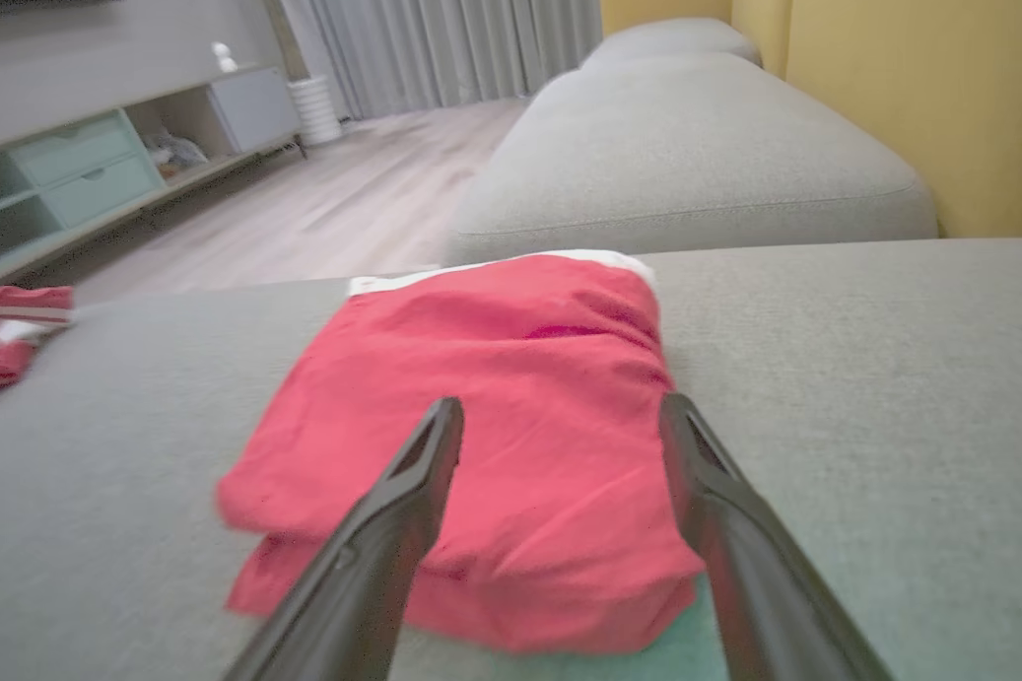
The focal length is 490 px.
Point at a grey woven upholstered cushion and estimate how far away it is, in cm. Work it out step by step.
Location: (673, 153)
Opposite edges: (489, 163), (879, 142)
Span in pixels = √((879 - 489)² + (163 - 142)²) = 391 px
Real span ≈ 49.9 cm
Distance from the camera = focal length × real span / span in pixels = 490 × 49.9 / 391 = 62.5 cm
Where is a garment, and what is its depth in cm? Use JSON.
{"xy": [559, 570], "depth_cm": 13.1}
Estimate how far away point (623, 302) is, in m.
0.197
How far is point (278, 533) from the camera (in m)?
0.153
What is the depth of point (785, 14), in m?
1.249
